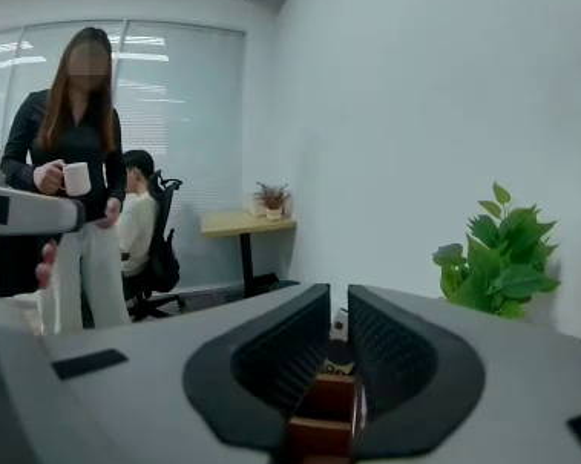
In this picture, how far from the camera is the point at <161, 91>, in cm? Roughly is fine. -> The point at <161, 91> sits about 157 centimetres away.
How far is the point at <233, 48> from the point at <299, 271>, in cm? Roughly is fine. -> 192 centimetres
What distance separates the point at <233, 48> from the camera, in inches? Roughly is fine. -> I'd say 64 inches.
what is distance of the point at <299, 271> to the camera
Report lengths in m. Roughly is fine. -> Roughly 1.60 metres from the viewpoint.
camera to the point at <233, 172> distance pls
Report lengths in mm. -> It's about 1923 millimetres away.
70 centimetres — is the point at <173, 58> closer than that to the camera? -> No.
